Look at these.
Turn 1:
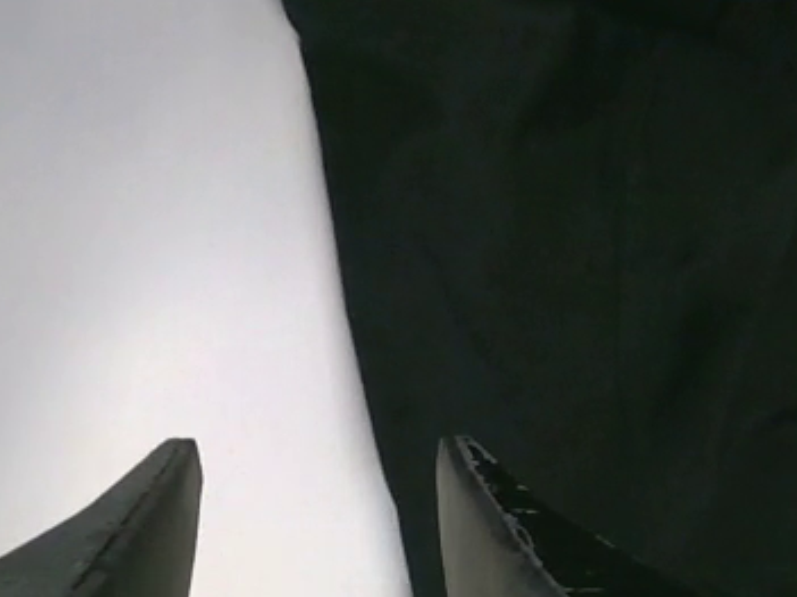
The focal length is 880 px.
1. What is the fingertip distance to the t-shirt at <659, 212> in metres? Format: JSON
{"answer_m": 0.15}
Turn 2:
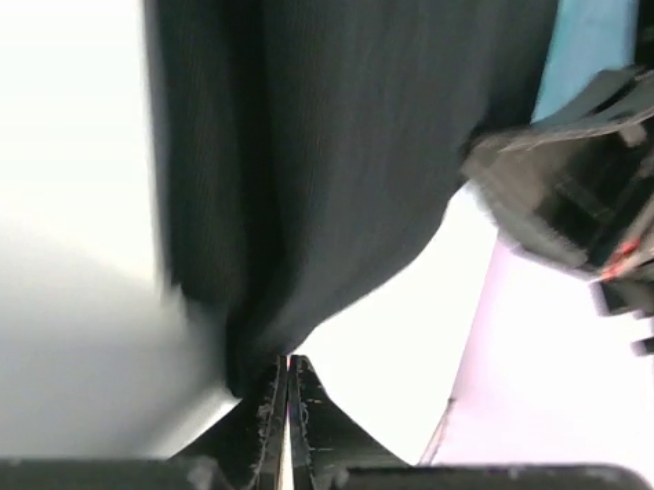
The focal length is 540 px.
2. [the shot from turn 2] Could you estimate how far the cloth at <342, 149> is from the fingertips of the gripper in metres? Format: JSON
{"answer_m": 0.06}
